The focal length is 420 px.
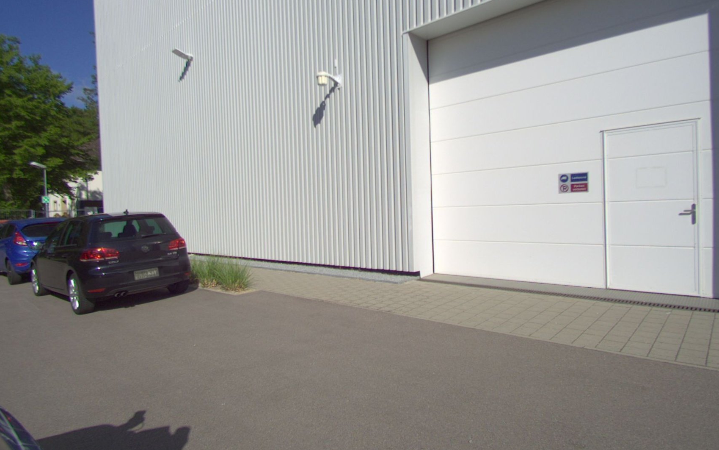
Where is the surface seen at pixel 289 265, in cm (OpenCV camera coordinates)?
(-168, 95, 1005)

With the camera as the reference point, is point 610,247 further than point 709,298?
Yes

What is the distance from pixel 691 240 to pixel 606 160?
144 centimetres

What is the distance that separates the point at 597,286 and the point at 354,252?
4.27 meters

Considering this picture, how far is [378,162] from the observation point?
8.07m

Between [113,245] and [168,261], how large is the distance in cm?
81

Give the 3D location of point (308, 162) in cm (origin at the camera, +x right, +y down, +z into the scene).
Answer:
(-115, -137, 941)

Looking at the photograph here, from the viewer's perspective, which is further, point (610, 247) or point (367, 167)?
point (367, 167)

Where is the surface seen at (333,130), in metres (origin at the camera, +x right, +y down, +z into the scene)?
(-0.56, -1.94, 8.84)

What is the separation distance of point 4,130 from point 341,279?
3220 centimetres

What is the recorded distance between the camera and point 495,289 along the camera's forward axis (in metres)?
7.15

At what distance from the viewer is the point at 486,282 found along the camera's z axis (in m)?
7.46

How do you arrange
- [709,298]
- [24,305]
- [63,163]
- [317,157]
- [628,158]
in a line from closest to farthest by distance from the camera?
[709,298] → [628,158] → [24,305] → [317,157] → [63,163]

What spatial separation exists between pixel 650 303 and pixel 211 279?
6.84m

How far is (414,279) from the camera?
24.9 feet

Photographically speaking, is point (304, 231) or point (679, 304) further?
point (304, 231)

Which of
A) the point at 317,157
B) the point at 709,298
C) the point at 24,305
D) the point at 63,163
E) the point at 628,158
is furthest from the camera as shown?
the point at 63,163

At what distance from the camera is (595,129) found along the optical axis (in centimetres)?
626

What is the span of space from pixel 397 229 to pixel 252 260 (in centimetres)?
499

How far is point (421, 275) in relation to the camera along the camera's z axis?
7.81 meters

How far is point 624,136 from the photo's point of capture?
19.9 ft

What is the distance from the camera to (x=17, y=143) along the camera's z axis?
1163 inches

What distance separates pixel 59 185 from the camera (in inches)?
1210
